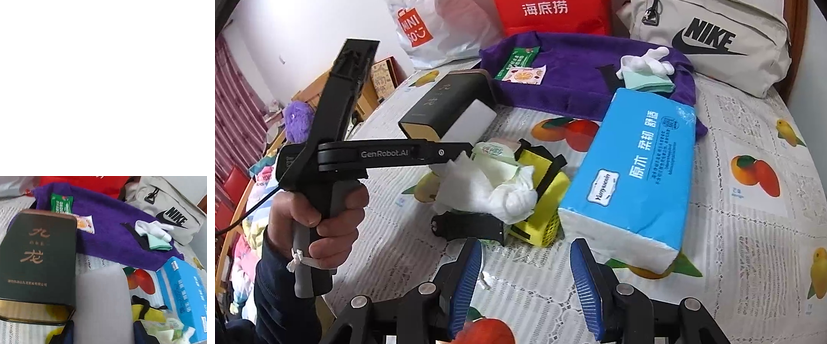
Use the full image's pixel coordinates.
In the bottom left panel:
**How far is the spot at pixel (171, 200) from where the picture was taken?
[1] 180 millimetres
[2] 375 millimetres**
2

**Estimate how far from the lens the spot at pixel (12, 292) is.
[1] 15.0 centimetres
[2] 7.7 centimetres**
2

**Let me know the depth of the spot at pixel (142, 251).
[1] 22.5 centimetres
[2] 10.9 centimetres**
1

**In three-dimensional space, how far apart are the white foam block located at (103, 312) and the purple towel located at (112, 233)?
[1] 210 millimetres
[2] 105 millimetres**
1

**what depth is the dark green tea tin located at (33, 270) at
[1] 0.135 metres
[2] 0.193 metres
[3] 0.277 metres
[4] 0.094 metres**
4

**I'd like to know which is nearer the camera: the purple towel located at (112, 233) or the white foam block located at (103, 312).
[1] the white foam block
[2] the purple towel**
1

